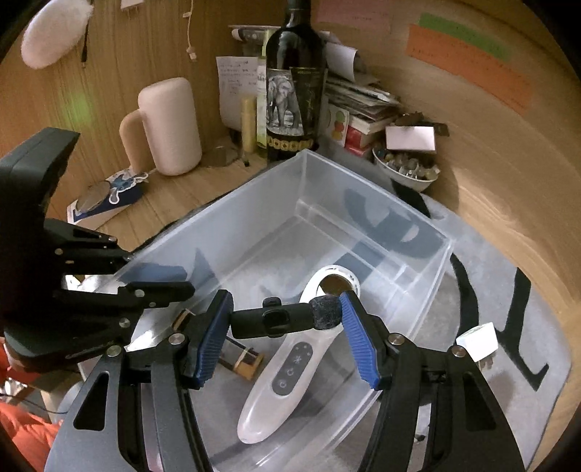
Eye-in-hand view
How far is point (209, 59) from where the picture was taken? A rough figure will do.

~27 centimeters

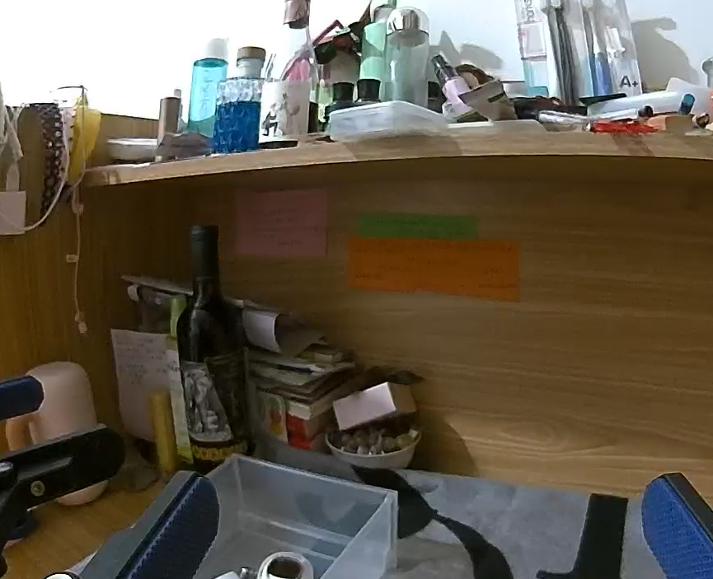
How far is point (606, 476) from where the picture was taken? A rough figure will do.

~50 centimeters

